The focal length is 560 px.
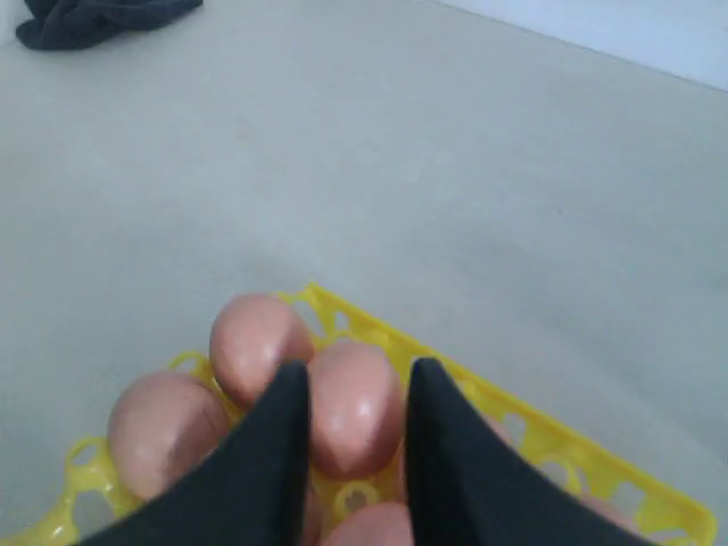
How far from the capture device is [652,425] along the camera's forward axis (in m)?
0.253

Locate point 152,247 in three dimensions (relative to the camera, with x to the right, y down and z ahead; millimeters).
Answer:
(-139, -1, 374)

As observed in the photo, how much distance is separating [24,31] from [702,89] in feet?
2.308

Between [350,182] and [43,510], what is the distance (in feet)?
0.861

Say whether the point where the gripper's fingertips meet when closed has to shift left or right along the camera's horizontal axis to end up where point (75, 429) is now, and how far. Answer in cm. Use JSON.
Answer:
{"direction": "left", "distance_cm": 14.1}

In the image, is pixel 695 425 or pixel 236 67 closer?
pixel 695 425

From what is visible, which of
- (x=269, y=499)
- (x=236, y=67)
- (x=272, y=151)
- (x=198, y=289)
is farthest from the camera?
(x=236, y=67)

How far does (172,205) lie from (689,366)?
1.102 ft

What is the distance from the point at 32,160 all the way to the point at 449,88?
1.174 feet

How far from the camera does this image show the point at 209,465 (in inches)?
3.05

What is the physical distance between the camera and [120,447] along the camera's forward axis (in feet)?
0.667

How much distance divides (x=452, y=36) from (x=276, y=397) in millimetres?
546

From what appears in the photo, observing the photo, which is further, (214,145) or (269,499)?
(214,145)

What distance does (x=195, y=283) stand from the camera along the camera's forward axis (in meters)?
0.345

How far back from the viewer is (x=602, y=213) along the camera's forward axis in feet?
1.172

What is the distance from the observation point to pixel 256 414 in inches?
3.62

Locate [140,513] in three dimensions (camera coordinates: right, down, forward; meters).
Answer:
(-0.026, 0.031, 0.066)

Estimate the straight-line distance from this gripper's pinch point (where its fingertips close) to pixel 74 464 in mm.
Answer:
159

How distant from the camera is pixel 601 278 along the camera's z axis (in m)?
0.318

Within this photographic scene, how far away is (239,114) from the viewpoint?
0.496 metres

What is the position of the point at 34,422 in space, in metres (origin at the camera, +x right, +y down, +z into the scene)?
(-0.165, 0.087, 0.285)

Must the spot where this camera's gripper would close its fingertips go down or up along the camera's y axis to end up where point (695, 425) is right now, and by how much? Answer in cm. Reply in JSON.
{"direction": "down", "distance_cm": 4.6}

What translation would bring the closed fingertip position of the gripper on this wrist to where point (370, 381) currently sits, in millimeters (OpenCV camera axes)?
(3, 16, 81)

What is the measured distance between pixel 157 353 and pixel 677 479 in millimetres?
257

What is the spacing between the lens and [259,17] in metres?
0.664

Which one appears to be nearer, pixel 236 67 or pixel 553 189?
pixel 553 189

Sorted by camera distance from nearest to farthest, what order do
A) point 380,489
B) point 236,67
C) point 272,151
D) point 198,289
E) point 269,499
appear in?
point 269,499
point 380,489
point 198,289
point 272,151
point 236,67
